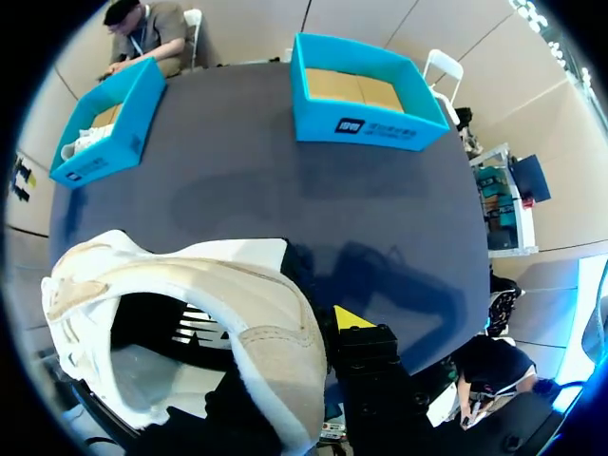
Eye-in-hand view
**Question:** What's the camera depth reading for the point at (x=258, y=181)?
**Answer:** Estimated at 39.3 cm.

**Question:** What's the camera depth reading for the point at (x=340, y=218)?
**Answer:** Estimated at 42.4 cm.

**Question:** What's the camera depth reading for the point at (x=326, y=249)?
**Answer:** Estimated at 40.8 cm.

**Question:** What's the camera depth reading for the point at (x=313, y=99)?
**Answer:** Estimated at 29.2 cm.

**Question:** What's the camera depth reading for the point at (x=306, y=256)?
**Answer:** Estimated at 39.7 cm.

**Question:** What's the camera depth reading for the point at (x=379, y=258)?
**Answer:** Estimated at 43.3 cm.

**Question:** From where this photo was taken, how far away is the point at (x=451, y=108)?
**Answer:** Around 116.7 cm.

